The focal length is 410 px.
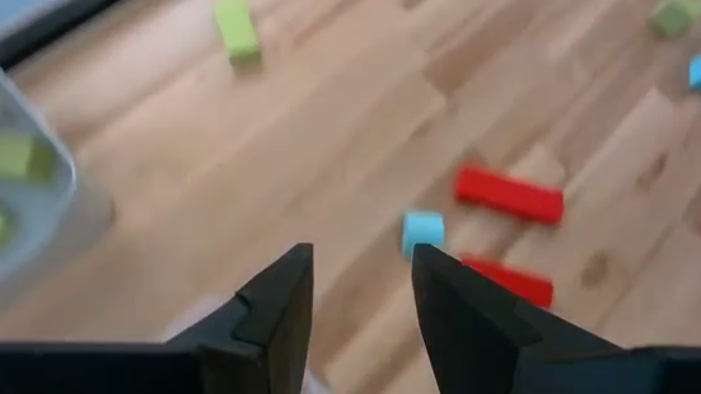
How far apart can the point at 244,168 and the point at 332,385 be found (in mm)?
183

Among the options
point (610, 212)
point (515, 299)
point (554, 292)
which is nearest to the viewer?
point (515, 299)

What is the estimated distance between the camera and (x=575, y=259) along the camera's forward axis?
0.360 meters

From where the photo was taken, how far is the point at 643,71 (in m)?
0.430

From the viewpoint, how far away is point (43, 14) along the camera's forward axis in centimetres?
34.7

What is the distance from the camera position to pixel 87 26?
358 mm

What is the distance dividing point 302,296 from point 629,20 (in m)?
0.520

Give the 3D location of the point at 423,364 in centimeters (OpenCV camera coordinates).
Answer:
(5.5, 12.8, 31.8)

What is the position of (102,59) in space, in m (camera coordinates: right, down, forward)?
(-0.219, -0.122, 0.351)

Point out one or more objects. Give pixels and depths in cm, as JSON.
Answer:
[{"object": "teal cube", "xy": [423, 230], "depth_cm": 33.3}]

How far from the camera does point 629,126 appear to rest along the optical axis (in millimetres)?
408

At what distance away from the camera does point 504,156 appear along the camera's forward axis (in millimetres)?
379

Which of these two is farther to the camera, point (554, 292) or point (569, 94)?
point (569, 94)

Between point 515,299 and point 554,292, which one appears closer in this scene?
point 515,299

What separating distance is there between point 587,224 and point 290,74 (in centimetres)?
29.6

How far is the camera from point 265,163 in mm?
345

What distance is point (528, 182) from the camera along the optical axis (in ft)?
1.230
